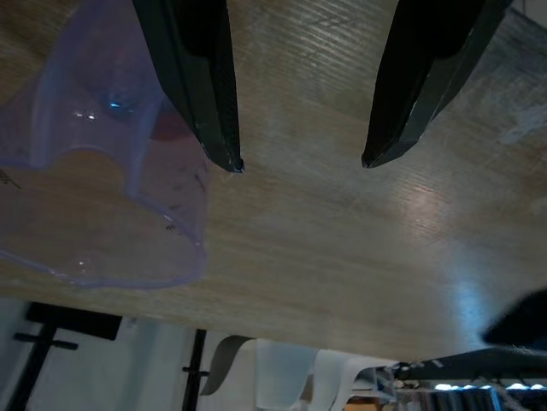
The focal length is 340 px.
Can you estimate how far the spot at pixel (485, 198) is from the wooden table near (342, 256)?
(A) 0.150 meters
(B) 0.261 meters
(A)
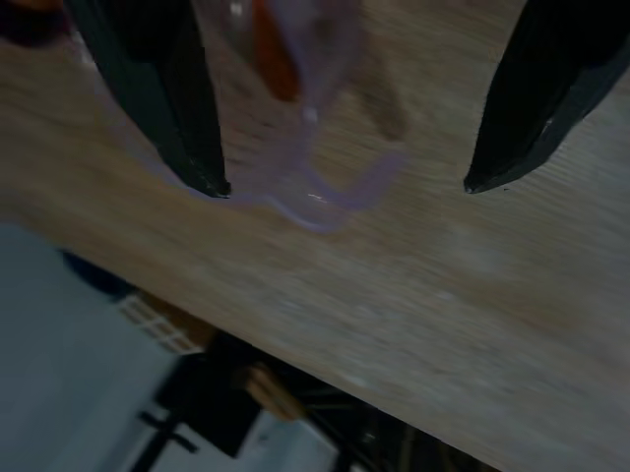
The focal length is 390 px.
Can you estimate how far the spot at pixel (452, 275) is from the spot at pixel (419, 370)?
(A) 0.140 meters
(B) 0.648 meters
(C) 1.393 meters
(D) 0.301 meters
(A)
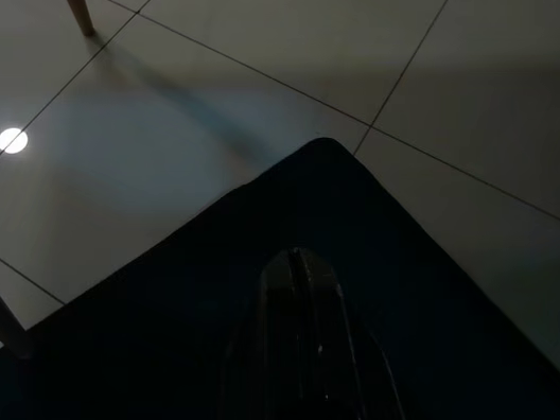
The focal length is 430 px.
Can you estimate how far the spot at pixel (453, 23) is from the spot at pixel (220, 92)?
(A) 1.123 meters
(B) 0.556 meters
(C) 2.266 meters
(B)
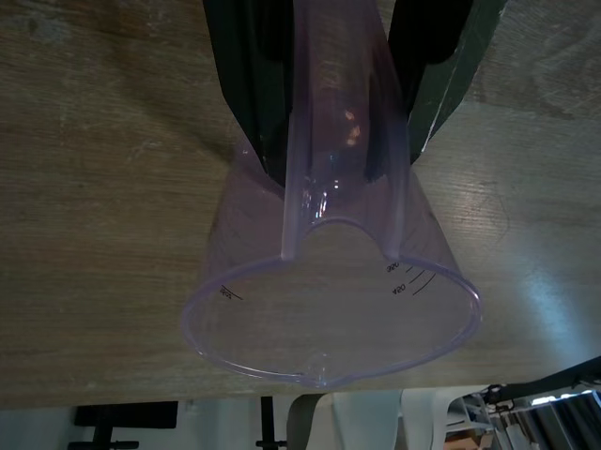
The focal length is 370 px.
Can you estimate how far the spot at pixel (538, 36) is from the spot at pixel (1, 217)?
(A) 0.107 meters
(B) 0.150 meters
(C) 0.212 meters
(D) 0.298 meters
(D)
